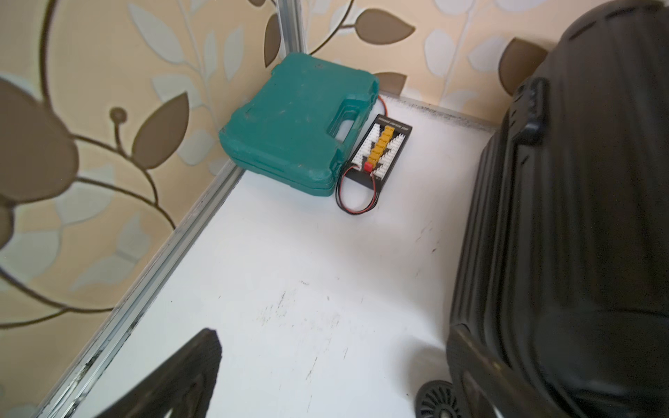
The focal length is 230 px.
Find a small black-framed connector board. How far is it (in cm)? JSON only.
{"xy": [382, 145], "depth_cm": 37.6}
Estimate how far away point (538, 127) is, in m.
0.212
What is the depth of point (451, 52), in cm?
40.3
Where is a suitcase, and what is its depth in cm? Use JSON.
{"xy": [277, 135], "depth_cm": 34.3}
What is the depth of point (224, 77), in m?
0.372
